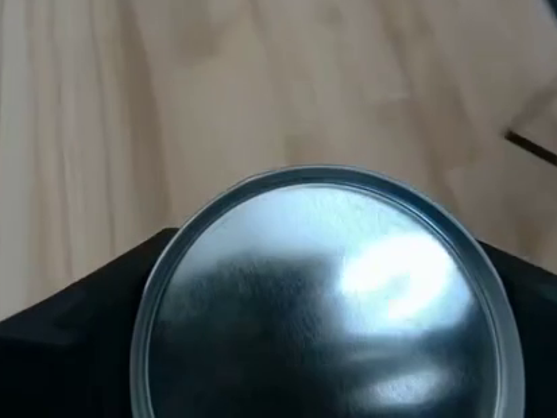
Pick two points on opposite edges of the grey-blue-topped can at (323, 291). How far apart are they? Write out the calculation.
True size ≈ 6.7 cm
Endpoints: (144, 291), (503, 291)
Size in the image = 503 − 144 = 359 px
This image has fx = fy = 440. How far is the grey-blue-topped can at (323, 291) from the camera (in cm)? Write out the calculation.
Distance = focal length × true size / size in the image = 440 × 6.7 / 359 = 8.2 cm
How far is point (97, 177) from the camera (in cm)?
38.4
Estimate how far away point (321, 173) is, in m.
0.091
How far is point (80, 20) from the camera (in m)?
0.446
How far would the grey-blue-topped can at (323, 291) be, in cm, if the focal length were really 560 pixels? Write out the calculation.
Distance = focal length × true size / size in the image = 560 × 6.7 / 359 = 10.5 cm
